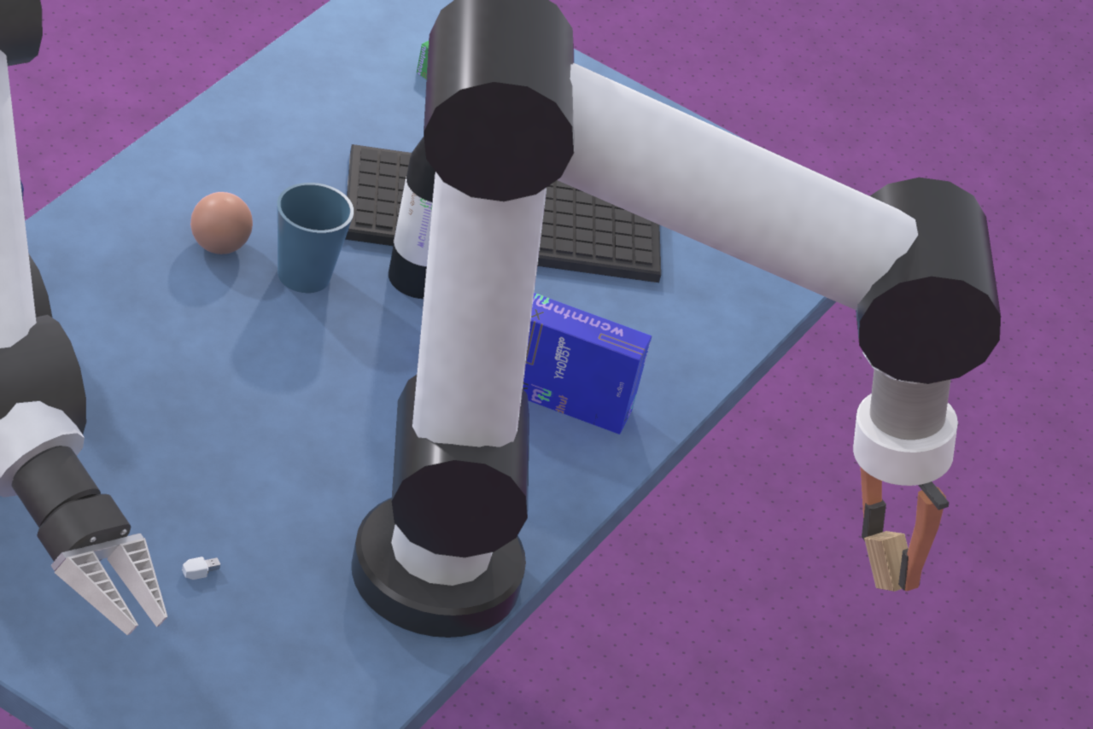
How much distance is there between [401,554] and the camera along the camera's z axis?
8.720 ft

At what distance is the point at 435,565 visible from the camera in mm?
2640

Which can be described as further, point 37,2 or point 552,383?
point 552,383

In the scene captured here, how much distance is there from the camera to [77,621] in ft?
8.534

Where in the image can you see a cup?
[311,235]

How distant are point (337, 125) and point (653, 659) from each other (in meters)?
0.780

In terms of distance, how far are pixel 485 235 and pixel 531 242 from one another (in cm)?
4.4

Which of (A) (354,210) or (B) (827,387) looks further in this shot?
(B) (827,387)

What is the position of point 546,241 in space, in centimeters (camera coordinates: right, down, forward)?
(0.0, -11.6, 303.3)

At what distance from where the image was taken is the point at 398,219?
2.940 m

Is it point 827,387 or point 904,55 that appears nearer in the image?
point 827,387

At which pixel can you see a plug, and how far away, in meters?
(200, 568), 2.653 meters

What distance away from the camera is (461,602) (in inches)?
104.10

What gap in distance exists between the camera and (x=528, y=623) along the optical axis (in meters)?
3.578

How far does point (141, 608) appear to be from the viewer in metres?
2.624

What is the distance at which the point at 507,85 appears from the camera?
228.7cm

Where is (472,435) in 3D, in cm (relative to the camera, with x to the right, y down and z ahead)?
(-5.8, 5.6, 254.2)

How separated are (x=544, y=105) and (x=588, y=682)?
52.81 inches

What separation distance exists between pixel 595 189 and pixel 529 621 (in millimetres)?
1268
